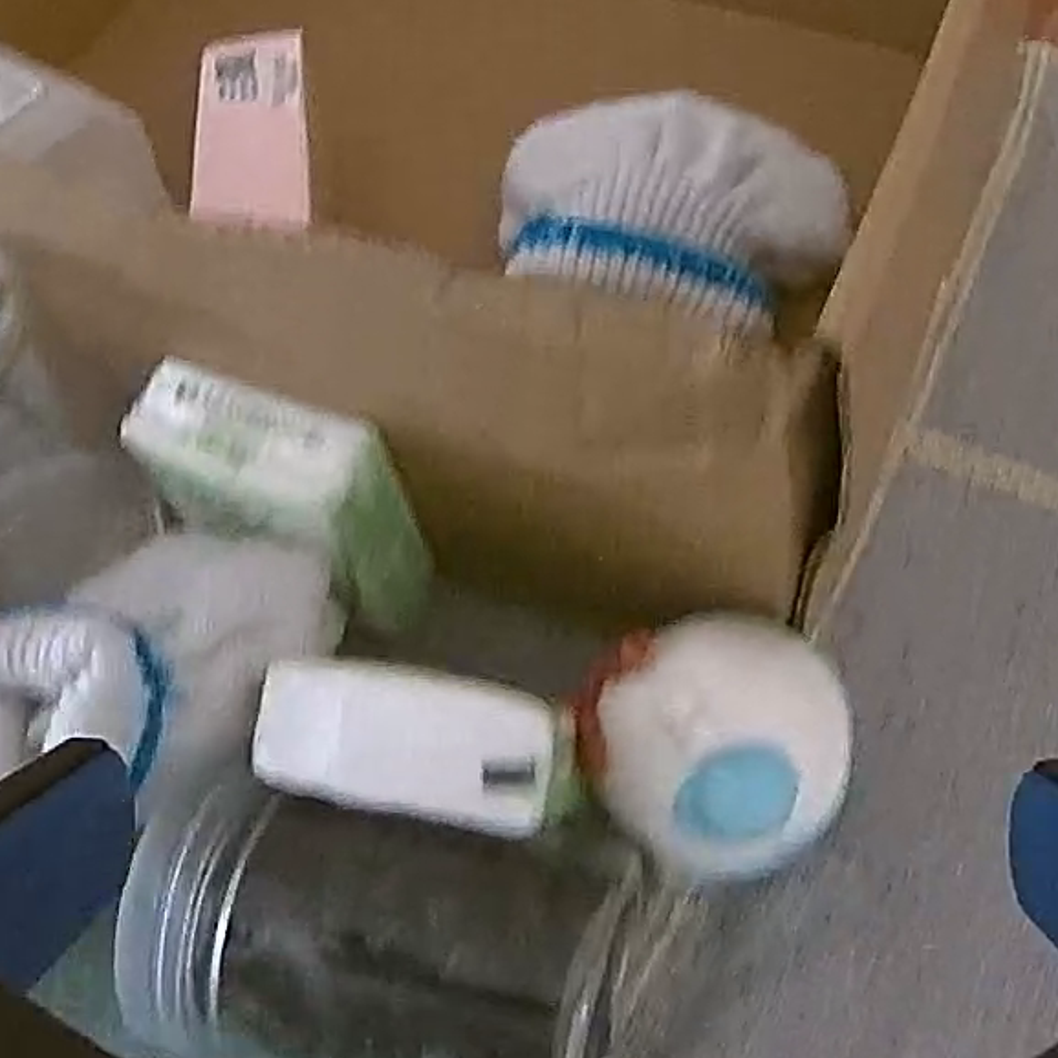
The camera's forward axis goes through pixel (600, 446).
Question: quick one: x, y, z of the rolled white sock from the camera in inches? axes x right, y down, z forward.
Answer: (-2.2, 1.2, 8.5)

